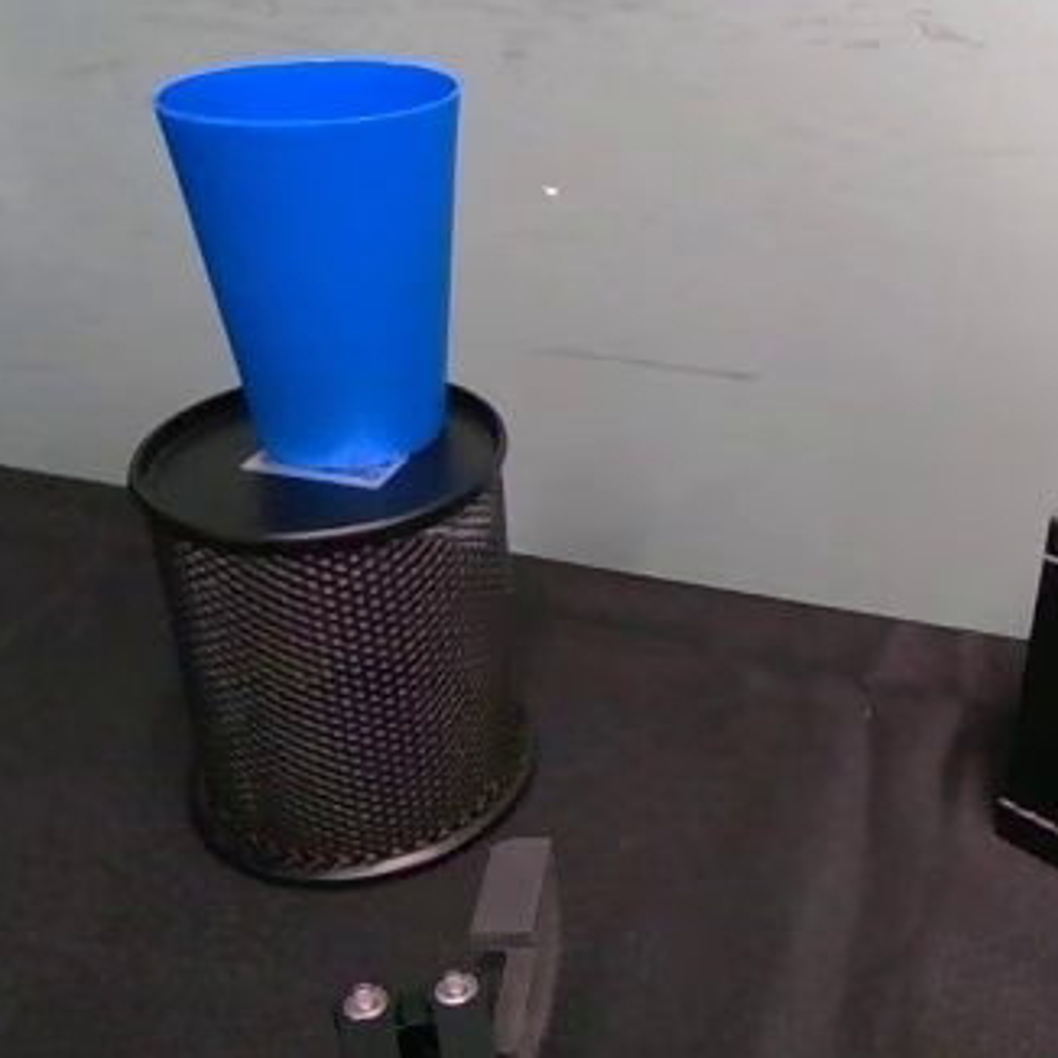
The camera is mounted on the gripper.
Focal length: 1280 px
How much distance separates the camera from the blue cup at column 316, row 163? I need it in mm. 245 mm
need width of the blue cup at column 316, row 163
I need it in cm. 5 cm
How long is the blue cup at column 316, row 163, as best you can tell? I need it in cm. 9 cm
